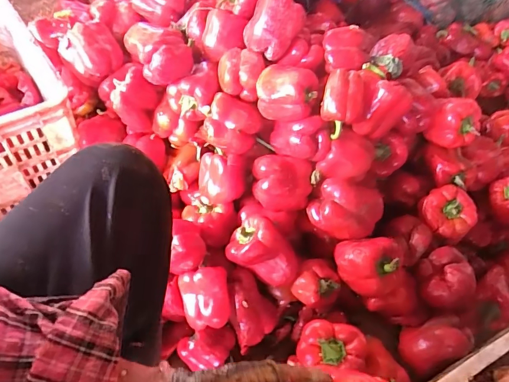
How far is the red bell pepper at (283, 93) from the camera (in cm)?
67.4
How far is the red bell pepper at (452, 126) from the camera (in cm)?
74.6
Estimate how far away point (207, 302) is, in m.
0.629
